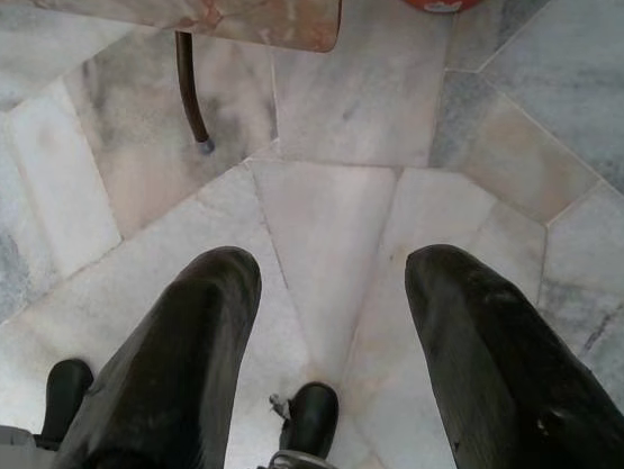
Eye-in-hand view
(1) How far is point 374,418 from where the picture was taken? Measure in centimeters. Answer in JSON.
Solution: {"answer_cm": 63.1}
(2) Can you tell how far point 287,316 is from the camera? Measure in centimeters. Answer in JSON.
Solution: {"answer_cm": 66.1}
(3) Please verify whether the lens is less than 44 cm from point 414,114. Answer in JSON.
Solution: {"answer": false}
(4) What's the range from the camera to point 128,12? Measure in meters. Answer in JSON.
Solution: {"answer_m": 0.477}
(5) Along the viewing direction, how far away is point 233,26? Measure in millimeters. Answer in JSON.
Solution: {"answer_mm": 463}
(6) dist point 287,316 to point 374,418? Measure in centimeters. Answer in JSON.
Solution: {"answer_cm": 18.7}
